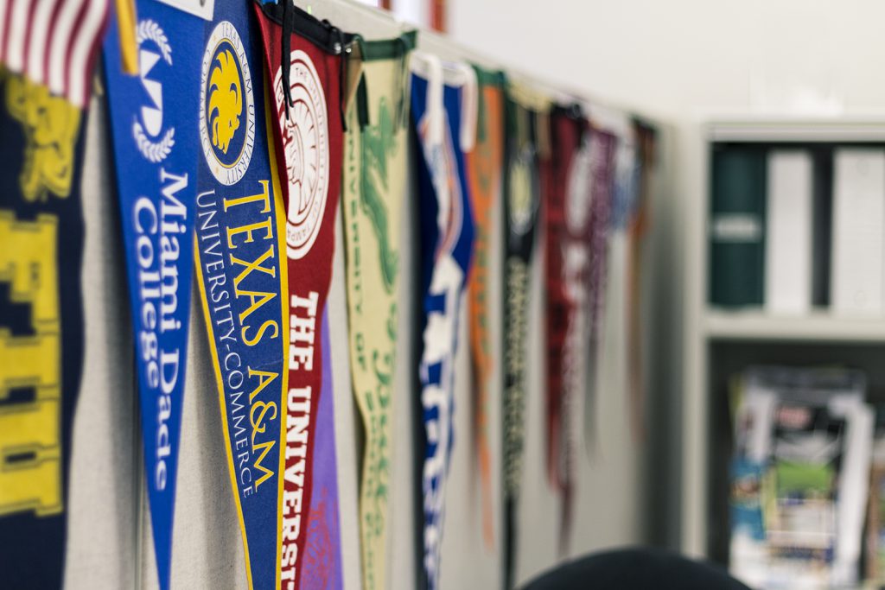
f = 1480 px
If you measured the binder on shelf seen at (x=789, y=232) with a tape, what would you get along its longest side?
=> around 1.0 feet
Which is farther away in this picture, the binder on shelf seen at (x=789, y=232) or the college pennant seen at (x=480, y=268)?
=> the binder on shelf
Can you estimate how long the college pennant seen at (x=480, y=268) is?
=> around 2.2 feet
